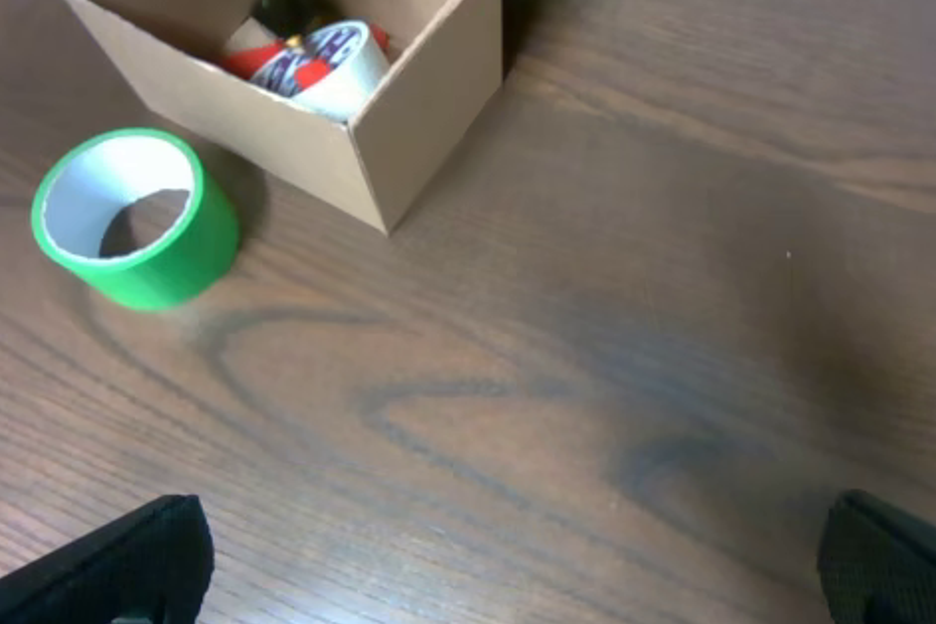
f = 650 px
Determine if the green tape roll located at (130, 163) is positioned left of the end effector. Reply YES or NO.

YES.

